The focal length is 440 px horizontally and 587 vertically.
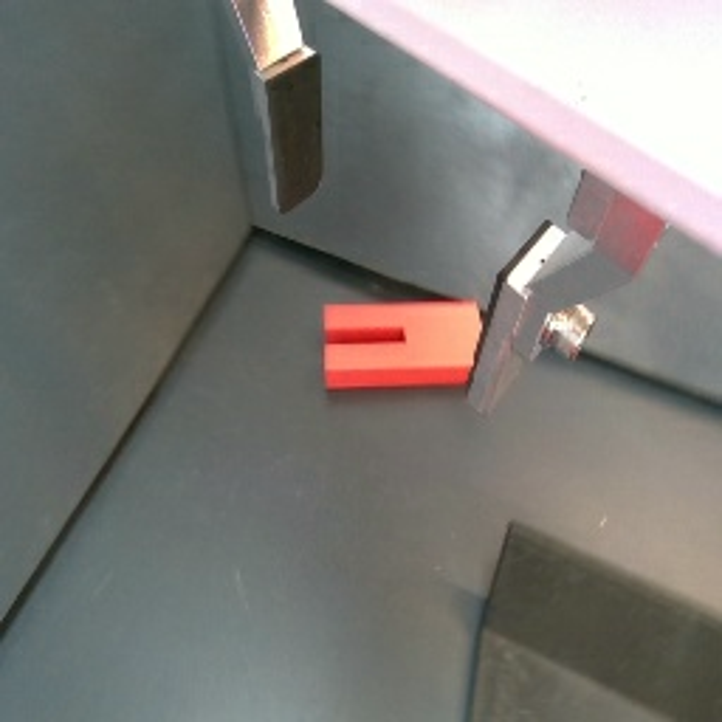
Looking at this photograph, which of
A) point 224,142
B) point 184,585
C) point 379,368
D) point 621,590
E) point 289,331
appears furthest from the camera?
point 224,142

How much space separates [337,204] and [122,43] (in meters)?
0.152

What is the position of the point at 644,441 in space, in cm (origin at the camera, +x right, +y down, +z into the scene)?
(17.5, 3.5, 26.2)

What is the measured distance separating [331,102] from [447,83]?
79 millimetres

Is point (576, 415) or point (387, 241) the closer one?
point (576, 415)

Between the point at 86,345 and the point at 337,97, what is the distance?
20.0 cm

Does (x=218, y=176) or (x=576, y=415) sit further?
(x=218, y=176)

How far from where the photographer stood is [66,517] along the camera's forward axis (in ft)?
0.728

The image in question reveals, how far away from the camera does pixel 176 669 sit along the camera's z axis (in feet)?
0.654

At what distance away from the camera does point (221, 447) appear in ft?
0.830

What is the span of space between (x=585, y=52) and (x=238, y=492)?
8.62 inches

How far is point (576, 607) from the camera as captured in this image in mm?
193

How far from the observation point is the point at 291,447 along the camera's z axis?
255 millimetres

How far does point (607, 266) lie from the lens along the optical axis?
9.1 cm

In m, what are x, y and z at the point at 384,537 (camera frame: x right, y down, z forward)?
(0.017, 0.068, 0.231)

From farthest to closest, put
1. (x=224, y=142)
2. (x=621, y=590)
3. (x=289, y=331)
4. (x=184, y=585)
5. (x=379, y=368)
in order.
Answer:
(x=224, y=142)
(x=289, y=331)
(x=379, y=368)
(x=184, y=585)
(x=621, y=590)

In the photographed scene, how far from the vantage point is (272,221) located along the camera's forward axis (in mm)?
325

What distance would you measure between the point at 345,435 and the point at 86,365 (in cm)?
14.5

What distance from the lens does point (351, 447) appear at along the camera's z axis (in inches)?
10.06

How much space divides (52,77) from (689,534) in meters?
0.393

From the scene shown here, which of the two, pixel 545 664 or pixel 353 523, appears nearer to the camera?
pixel 545 664

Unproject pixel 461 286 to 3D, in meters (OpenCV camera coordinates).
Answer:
(0.073, -0.039, 0.295)

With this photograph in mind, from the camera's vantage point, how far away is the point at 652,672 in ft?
0.616
